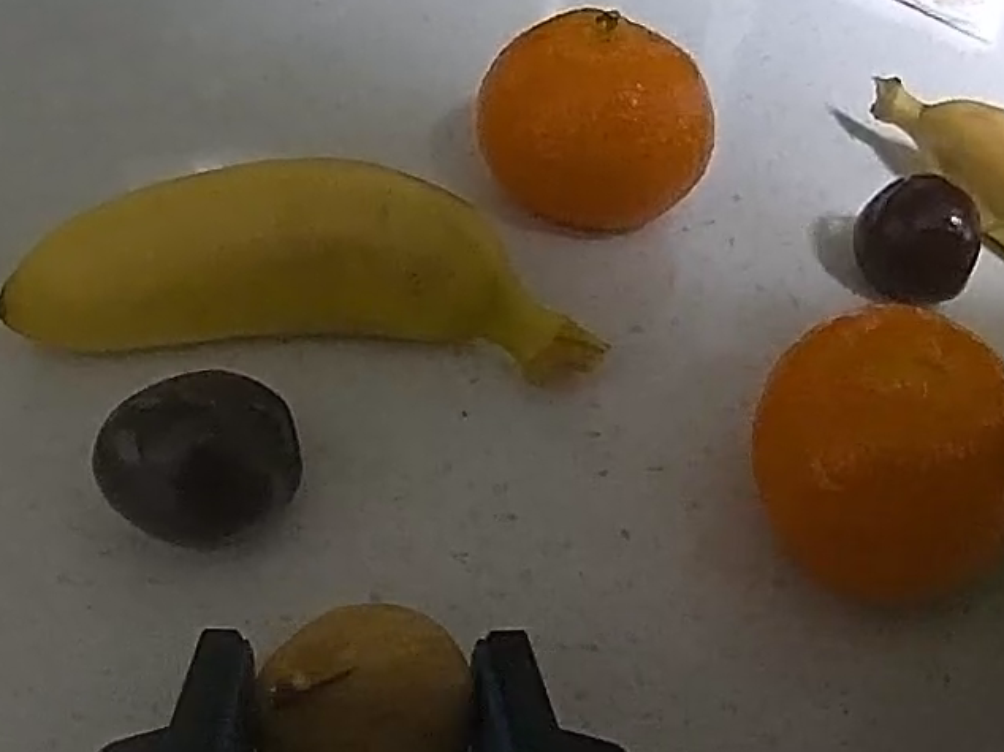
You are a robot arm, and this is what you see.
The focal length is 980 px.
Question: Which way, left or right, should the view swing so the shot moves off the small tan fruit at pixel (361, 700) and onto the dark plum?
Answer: Left

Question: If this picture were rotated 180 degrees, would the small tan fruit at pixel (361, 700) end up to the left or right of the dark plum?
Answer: Left

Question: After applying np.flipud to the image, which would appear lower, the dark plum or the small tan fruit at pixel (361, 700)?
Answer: The dark plum

